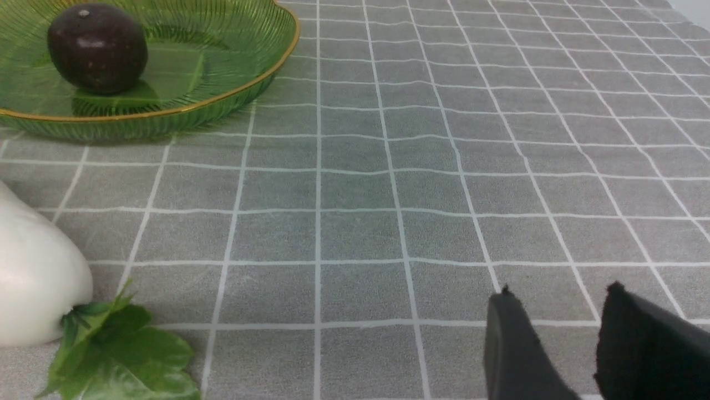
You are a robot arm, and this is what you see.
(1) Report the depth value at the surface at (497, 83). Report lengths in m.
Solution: 0.433 meters
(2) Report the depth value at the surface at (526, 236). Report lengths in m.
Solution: 0.295 meters
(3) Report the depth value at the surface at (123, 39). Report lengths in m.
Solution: 0.346 meters
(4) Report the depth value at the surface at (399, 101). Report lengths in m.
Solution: 0.399 meters
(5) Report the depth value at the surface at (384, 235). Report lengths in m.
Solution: 0.288 meters
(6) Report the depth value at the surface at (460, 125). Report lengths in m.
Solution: 0.378 meters
